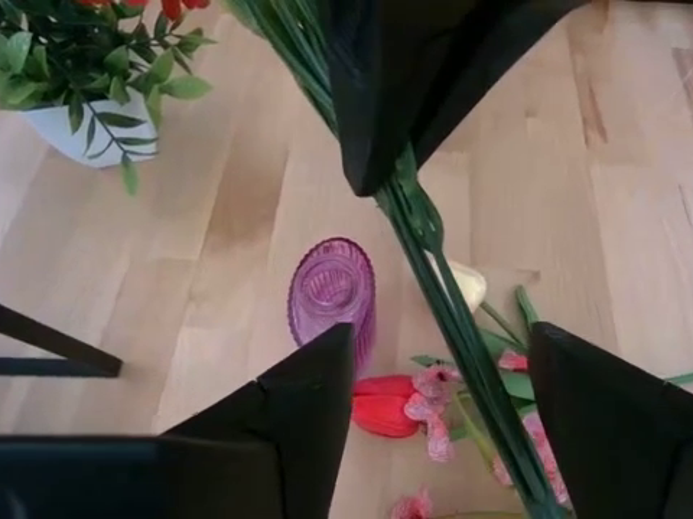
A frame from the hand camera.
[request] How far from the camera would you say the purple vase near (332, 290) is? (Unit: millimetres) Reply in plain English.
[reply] In this image, the depth of the purple vase near (332, 290) is roughly 235 millimeters.
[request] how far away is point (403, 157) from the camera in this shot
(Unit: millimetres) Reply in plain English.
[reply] Point (403, 157) has a depth from the camera of 115 millimeters.
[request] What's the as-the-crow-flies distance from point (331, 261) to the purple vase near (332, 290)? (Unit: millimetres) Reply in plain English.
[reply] The segment joining point (331, 261) and the purple vase near (332, 290) has a length of 16 millimeters.
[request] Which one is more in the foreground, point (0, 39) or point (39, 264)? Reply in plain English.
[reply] In this photo, of point (0, 39) and point (39, 264), the one closer to the camera is point (0, 39).
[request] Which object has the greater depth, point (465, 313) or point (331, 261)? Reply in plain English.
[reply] Comparing how far point (465, 313) and point (331, 261) are from the camera, the farther is point (331, 261).
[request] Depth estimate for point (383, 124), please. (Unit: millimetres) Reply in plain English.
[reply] Seen from the camera, point (383, 124) lies at a depth of 103 millimeters.
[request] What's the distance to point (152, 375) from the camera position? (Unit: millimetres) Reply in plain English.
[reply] The distance from the camera to point (152, 375) is 299 millimeters.
